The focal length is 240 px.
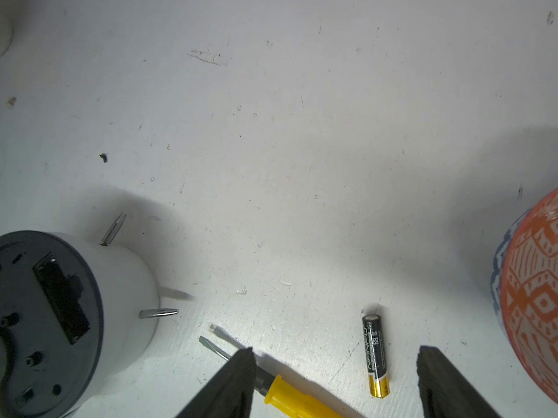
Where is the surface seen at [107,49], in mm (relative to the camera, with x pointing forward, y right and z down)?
(250, -155, -137)

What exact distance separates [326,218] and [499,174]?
12.7 cm

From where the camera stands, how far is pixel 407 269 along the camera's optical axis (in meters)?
0.16

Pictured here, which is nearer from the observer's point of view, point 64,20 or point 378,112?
point 378,112

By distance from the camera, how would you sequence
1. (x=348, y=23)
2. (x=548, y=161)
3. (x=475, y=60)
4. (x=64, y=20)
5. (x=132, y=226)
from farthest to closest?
1. (x=64, y=20)
2. (x=132, y=226)
3. (x=348, y=23)
4. (x=475, y=60)
5. (x=548, y=161)

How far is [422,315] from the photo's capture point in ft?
0.51

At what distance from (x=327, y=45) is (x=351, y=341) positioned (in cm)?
21.7

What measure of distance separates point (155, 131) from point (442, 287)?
0.26 meters

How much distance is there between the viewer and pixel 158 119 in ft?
0.75

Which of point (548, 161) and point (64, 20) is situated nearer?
point (548, 161)

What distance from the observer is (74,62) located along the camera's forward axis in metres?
0.26

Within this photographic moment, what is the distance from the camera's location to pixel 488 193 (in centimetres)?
15.2

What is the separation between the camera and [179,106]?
0.737 feet

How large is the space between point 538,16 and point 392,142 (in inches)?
5.52

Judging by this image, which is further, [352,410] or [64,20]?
[64,20]

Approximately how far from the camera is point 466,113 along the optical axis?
163mm

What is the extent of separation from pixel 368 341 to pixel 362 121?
151 mm

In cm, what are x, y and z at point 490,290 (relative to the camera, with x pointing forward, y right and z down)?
(14.4, 14.3, 5.2)

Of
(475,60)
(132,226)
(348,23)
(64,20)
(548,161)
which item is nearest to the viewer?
(548,161)

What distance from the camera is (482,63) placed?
0.17 meters

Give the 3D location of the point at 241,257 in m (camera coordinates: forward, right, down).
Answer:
(0.195, -0.028, 0.036)

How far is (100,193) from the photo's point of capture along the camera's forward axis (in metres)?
0.23

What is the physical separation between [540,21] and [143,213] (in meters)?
0.34
